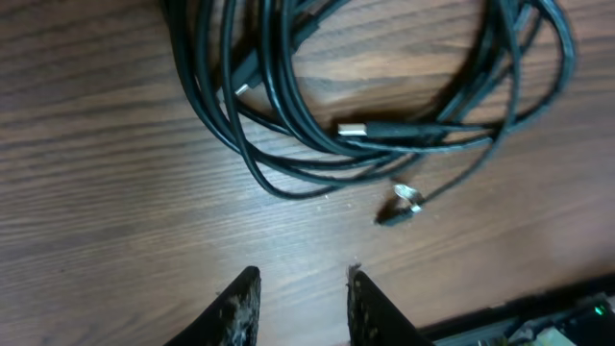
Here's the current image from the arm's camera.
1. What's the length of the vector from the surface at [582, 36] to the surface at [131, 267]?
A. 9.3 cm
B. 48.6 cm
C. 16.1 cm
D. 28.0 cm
D. 28.0 cm
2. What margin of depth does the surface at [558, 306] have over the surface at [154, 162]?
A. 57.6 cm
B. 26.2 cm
B. 26.2 cm
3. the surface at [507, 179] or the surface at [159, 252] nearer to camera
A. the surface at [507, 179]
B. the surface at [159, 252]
B. the surface at [159, 252]
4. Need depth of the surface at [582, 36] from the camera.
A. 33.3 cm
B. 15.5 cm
B. 15.5 cm
